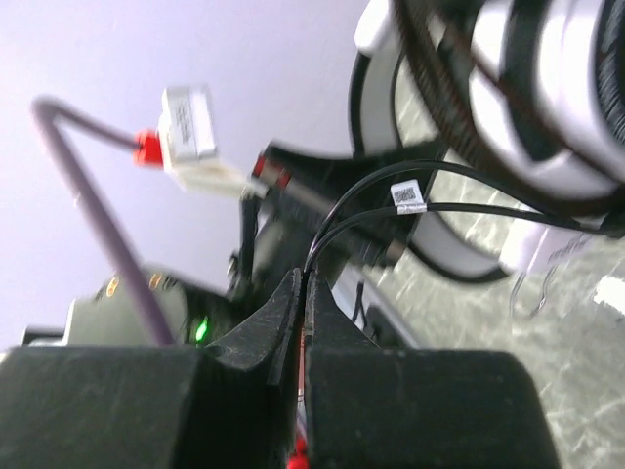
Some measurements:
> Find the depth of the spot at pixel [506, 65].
118 millimetres.
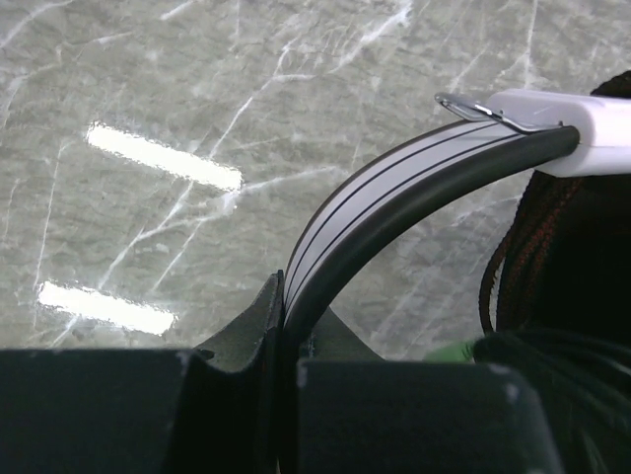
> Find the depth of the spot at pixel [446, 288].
309 millimetres.
